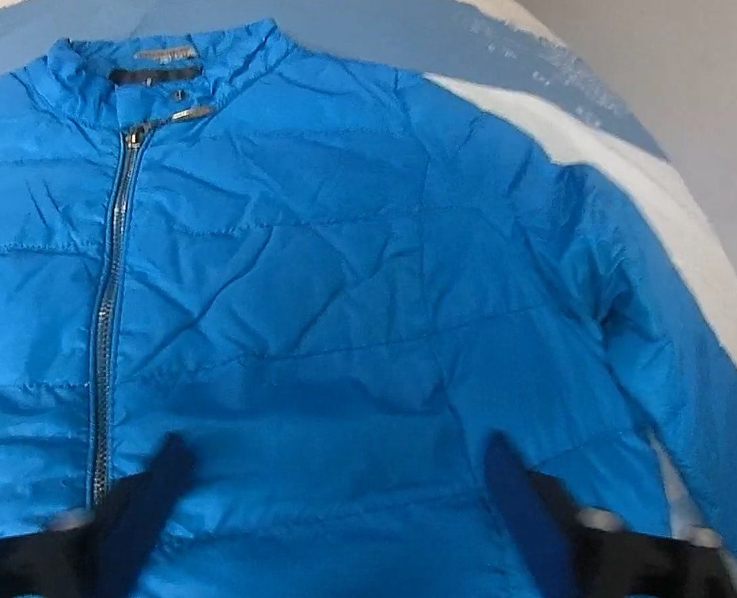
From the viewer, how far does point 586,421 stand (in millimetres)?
148

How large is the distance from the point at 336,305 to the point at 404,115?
5.42 inches

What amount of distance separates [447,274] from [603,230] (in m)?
0.088

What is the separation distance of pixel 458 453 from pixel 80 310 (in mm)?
144

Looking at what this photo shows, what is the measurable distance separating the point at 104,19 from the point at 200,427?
1.225ft

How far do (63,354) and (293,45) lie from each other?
0.757 feet

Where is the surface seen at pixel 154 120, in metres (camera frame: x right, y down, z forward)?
(-0.111, -0.098, 0.183)

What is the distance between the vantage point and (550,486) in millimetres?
80

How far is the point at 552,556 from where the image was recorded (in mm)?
64

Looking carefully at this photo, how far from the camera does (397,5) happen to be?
15.16 inches

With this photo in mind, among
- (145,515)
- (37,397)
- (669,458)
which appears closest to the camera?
(145,515)

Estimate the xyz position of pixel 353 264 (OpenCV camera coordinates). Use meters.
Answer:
(-0.006, -0.014, 0.165)

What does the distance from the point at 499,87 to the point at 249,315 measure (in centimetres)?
30.9

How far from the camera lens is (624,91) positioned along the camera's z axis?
500mm

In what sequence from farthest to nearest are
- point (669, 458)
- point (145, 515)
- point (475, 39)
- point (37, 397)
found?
1. point (475, 39)
2. point (669, 458)
3. point (37, 397)
4. point (145, 515)

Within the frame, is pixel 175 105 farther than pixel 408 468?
Yes

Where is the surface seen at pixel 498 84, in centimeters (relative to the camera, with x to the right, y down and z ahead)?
(11.9, -19.3, 32.2)

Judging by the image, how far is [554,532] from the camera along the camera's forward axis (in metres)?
0.066

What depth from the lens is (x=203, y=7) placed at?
283mm

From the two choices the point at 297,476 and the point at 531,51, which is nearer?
the point at 297,476

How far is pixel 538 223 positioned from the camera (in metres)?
0.198

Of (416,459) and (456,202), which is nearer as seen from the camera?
(416,459)

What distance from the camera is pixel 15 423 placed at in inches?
3.71
